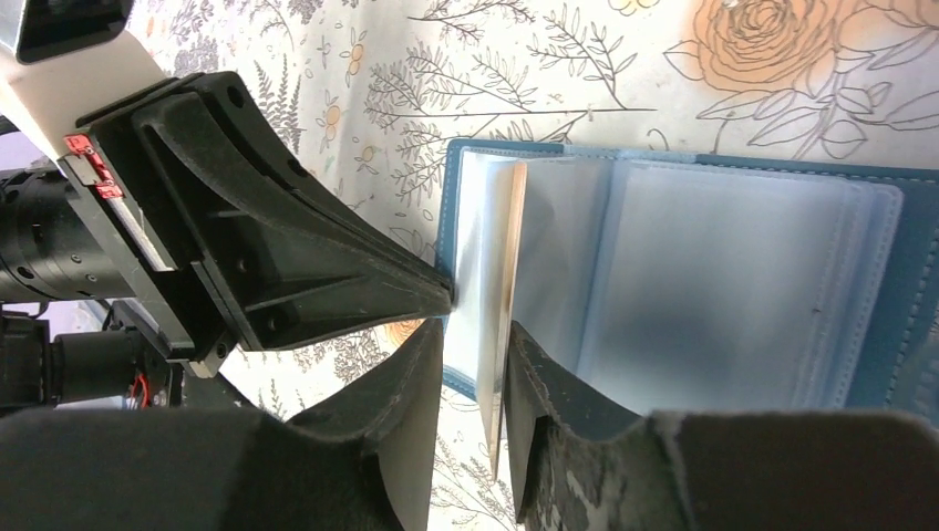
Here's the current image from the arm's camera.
Question: Relative to the gripper, is the blue card holder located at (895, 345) on the left?
Answer: No

